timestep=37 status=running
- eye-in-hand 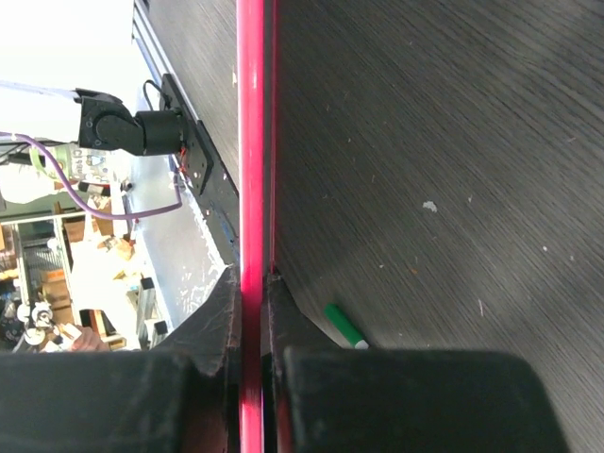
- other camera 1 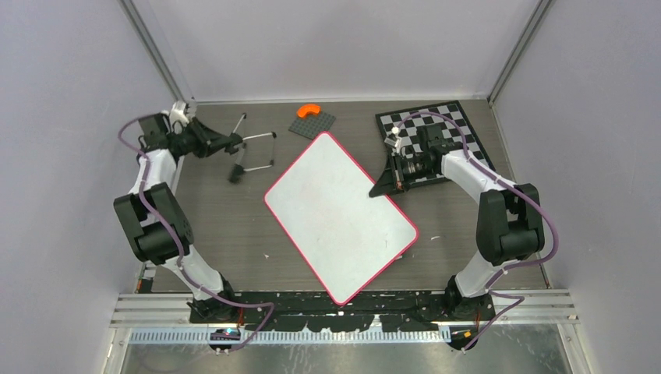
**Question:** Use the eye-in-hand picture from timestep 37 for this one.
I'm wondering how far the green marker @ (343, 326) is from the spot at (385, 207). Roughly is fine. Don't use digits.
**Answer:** One hundred seven millimetres.

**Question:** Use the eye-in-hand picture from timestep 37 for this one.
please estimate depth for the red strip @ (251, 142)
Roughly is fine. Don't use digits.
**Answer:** Ninety-eight millimetres.

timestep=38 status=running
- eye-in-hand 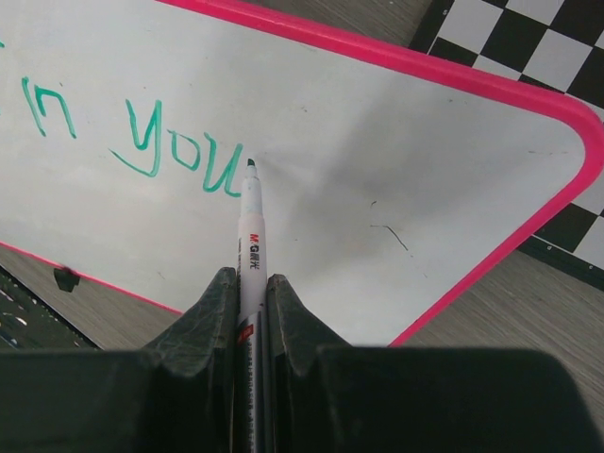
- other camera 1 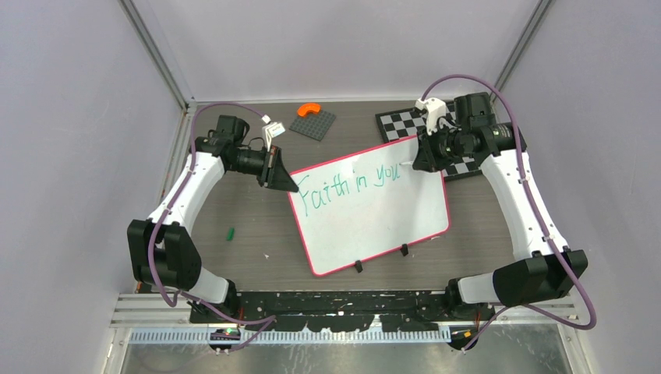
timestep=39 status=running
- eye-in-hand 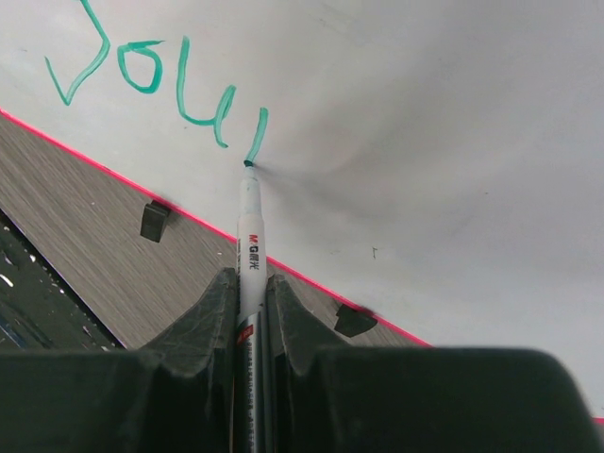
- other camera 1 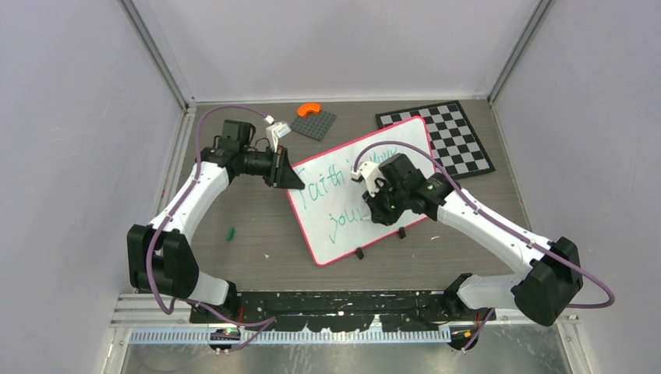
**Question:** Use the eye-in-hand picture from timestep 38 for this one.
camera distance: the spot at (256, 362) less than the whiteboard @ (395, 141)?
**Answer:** Yes.

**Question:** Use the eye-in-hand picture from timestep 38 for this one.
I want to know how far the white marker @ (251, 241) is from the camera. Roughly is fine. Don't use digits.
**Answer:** One hundred forty-three millimetres.

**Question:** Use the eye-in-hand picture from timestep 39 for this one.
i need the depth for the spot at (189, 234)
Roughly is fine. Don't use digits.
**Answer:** Two hundred seventy-three millimetres.

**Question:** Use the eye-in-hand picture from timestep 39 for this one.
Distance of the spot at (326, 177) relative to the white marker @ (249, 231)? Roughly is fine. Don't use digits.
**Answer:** Forty-one millimetres.

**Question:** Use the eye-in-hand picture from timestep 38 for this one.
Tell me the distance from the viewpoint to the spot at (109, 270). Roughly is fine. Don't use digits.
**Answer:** Three hundred thirty-three millimetres.

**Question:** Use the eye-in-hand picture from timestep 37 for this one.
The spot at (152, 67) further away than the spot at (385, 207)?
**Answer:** Yes.

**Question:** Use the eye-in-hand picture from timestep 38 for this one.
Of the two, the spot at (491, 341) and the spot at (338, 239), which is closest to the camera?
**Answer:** The spot at (338, 239).

